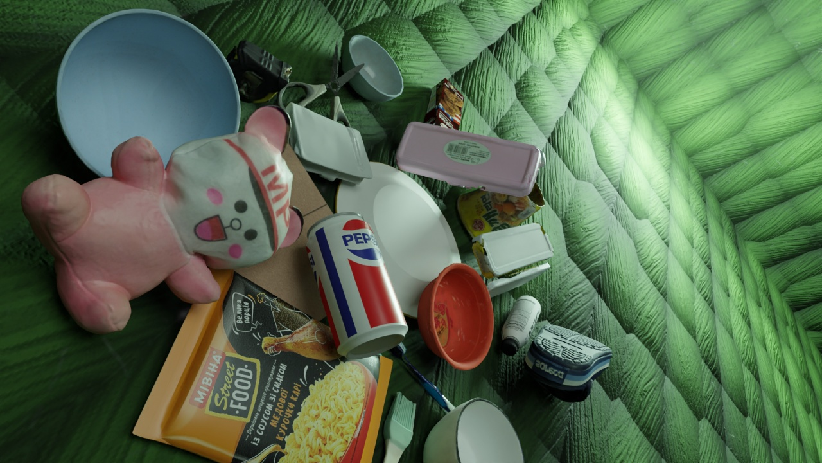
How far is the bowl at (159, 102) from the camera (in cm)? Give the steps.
Endpoints: (55, 94), (238, 94)
Real span: about 16.0 cm
Span in the image = 238 - 55 = 183 px
Focal length: about 590 px
Distance = focal length * real span / span in the image = 590 * 16.0 / 183 = 51.6 cm
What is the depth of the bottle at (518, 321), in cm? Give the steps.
Endpoints: (532, 296), (505, 354)
Real span: about 9.3 cm
Span in the image = sqrt((532 - 505)^2 + (354 - 296)^2) = 64 px
Distance = focal length * real span / span in the image = 590 * 9.3 / 64 = 85.7 cm
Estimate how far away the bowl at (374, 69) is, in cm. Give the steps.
Endpoints: (369, 38), (370, 101)
Real span: about 9.4 cm
Span in the image = sqrt((370 - 369)^2 + (101 - 38)^2) = 63 px
Distance = focal length * real span / span in the image = 590 * 9.4 / 63 = 88.0 cm
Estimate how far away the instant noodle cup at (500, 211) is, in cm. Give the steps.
Endpoints: (459, 217), (542, 193)
Real span: about 13.4 cm
Span in the image = sqrt((542 - 459)^2 + (217 - 193)^2) = 86 px
Distance = focal length * real span / span in the image = 590 * 13.4 / 86 = 91.9 cm
